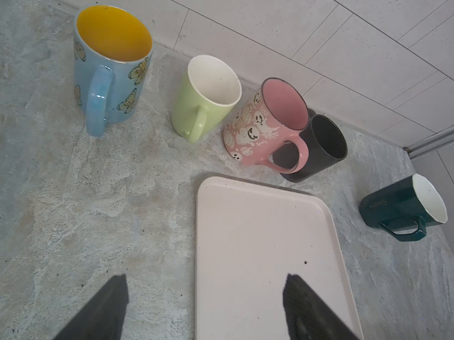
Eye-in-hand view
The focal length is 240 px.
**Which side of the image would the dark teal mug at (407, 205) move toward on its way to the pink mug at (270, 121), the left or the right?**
left

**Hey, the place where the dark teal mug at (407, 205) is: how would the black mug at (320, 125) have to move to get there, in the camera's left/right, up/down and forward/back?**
right by 5.9in, down by 5.1in and back by 0.2in

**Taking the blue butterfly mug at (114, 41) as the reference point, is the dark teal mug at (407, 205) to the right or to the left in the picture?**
right

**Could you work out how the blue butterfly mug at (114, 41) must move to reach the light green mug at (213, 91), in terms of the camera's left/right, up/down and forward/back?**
right by 5.1in, down by 1.9in and forward by 2.3in

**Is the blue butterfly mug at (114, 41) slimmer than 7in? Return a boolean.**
true

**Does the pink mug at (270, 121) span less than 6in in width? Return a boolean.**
true

